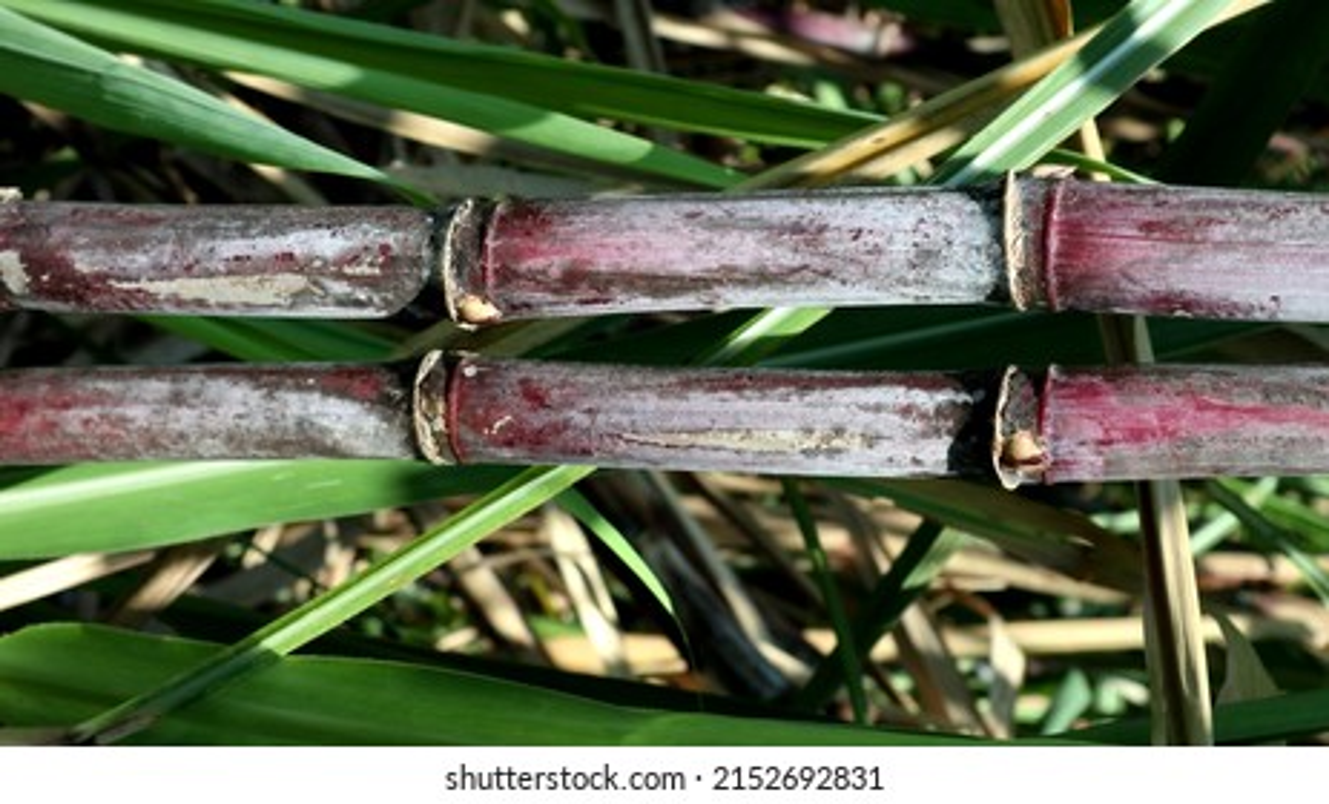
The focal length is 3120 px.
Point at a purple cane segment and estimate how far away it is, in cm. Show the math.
Pixel: (710, 420)
Edge pixels: (417, 403), (985, 426)
Size in the image = √((985 - 417)² + (426 - 403)²) = 568 px
Real size ≈ 14.7 cm
Distance from the camera = focal length × real size / size in the image = 3120 × 14.7 / 568 = 80.7 cm
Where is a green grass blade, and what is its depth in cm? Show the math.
Pixel: (337, 601)
Edge pixels: (78, 739), (589, 469)
Size in the image = √((589 - 78)² + (739 - 469)²) = 578 px
Real size ≈ 15.9 cm
Distance from the camera = focal length × real size / size in the image = 3120 × 15.9 / 578 = 85.8 cm
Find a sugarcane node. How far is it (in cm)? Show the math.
Pixel: (1023, 239)
Edge pixels: (1020, 176), (1026, 308)
Size in the image = √((1026 - 1020)² + (308 - 176)²) = 132 px
Real size ≈ 3.3 cm
Distance from the camera = focal length × real size / size in the image = 3120 × 3.3 / 132 = 78.0 cm
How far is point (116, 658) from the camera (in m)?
0.881
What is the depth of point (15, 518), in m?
0.918
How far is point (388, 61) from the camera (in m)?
0.937
